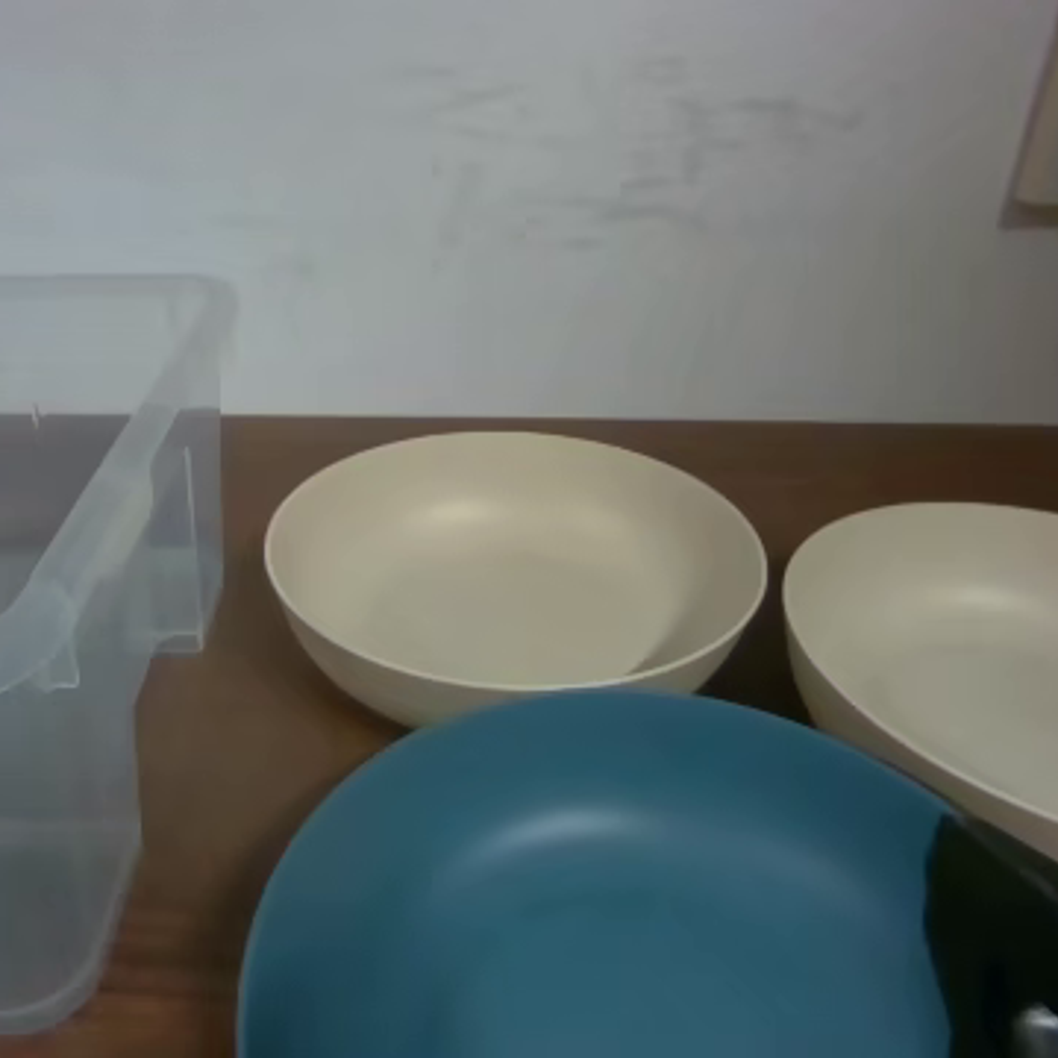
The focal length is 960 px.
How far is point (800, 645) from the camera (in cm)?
32.2
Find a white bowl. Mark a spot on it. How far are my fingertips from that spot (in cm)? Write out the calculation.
Where the fingertips would meet: pixel (421, 875), depth: about 9.5 cm
White bowl: pixel (506, 568), depth: about 46.0 cm
Ahead = object depth - fingertip depth = 46.0 - 9.5 = 36.5 cm
Right of the fingertips: about 4.0 cm
Down from the fingertips: about -1.4 cm
Total distance = sqrt(ahead^2 + right^2 + down^2) = sqrt(36.5^2 + 4.0^2 + (-1.4)^2) = 36.7 cm
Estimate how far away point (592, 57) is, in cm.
52.3
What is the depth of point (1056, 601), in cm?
40.2
